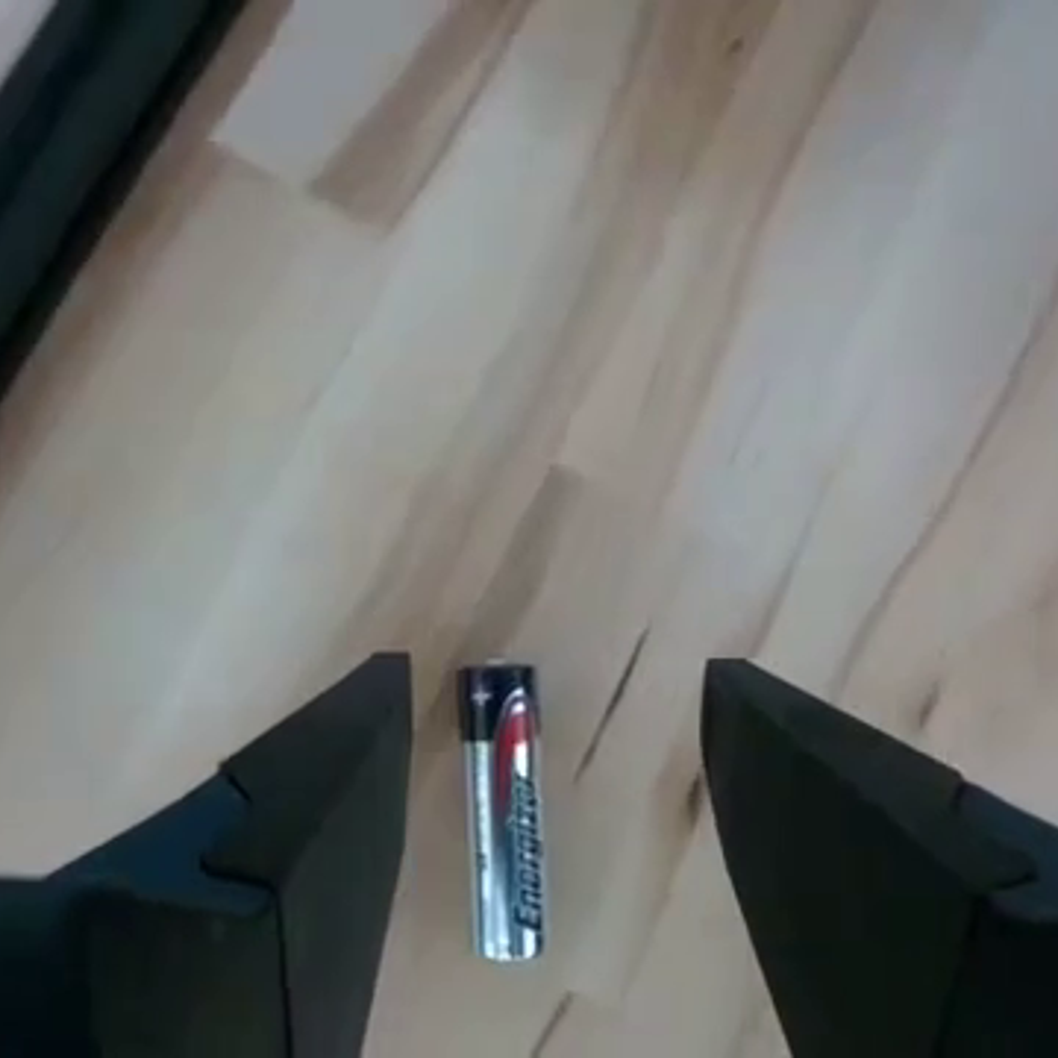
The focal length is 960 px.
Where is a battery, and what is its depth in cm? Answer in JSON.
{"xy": [501, 721], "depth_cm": 16.2}
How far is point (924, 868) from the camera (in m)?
0.06
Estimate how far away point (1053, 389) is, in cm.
19.4
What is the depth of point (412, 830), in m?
0.17
